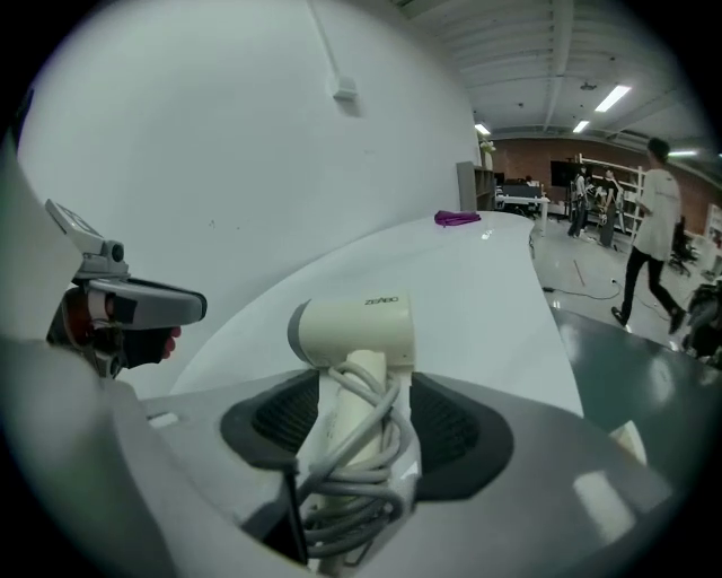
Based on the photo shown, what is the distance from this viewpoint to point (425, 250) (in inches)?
16.04

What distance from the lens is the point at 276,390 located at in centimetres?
6.1

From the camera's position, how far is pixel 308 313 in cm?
15.8

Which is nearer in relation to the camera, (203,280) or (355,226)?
(203,280)

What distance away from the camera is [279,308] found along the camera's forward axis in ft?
1.077

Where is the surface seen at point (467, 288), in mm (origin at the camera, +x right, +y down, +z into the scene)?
(167, 2, 244)

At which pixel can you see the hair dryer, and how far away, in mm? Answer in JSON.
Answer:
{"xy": [350, 329], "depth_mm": 138}

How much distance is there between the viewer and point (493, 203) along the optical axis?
1508 mm

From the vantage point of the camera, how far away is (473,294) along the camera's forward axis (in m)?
0.229

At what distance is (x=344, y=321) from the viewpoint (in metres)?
0.141

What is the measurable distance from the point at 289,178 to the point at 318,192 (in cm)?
10.2

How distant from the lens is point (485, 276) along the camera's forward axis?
25.8cm

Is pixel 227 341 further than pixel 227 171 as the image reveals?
No

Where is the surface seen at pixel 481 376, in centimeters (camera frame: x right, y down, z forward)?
(11.3, 8.5, 13.2)

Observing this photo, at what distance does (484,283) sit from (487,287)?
0.033 ft

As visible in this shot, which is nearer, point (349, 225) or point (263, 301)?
point (263, 301)

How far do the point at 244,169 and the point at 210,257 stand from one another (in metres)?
0.248

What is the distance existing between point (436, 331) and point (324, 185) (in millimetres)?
538
